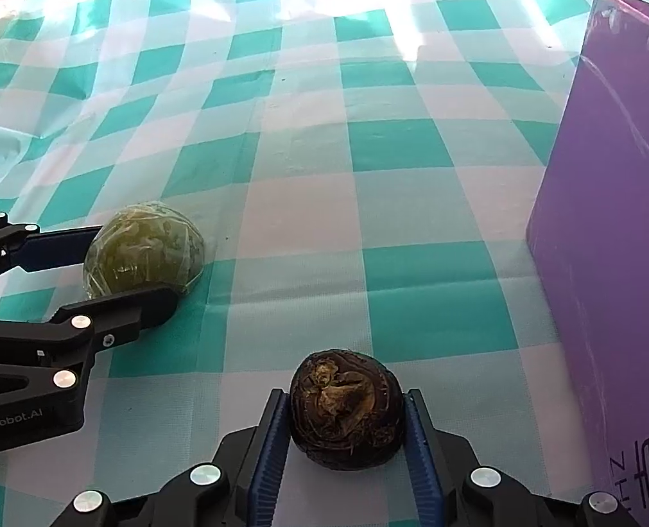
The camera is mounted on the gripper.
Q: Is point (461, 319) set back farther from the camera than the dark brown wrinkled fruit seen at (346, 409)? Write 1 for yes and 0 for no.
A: 1
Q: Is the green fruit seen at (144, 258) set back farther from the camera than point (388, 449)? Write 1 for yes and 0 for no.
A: 1
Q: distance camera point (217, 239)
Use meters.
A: 0.188 meters.
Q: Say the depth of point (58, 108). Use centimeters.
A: 34.9 centimeters.
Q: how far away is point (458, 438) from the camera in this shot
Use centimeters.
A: 8.9 centimeters.
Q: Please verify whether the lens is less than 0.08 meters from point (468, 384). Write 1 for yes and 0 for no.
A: 0
